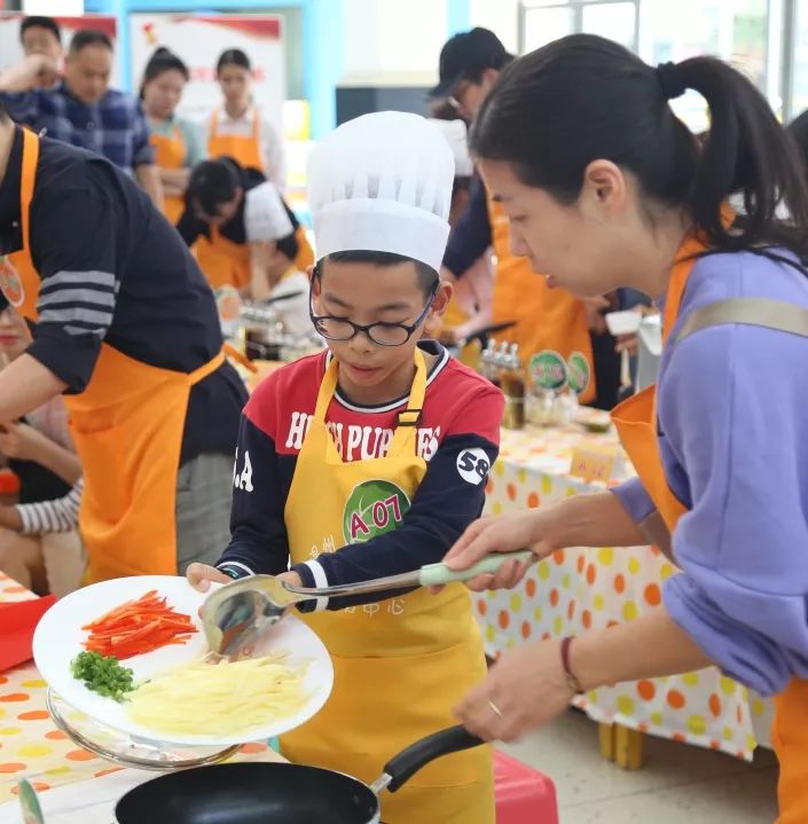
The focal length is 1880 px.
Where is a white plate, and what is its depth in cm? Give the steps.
Location: (155, 662)
Edges: (33, 637), (331, 681)
Size in pixels = √((331 - 33)² + (681 - 637)²) = 301 px
Real size ≈ 32.8 cm
Depth = focal length × real size / size in pixels = 1880 × 32.8 / 301 = 204.9 cm
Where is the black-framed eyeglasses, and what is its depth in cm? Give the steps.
Location: (370, 329)
Edges: (314, 327), (422, 323)
Size in pixels = √((422 - 314)² + (327 - 323)²) = 108 px
Real size ≈ 12.5 cm
Depth = focal length × real size / size in pixels = 1880 × 12.5 / 108 = 217.6 cm
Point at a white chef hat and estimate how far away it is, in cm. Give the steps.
Location: (383, 188)
Edges: (312, 155), (447, 218)
Size in pixels = √((447 - 312)² + (218 - 155)²) = 149 px
Real size ≈ 17.7 cm
Depth = focal length × real size / size in pixels = 1880 × 17.7 / 149 = 223.3 cm
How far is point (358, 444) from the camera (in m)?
2.254
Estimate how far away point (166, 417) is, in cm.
289.5
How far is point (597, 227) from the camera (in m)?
1.785
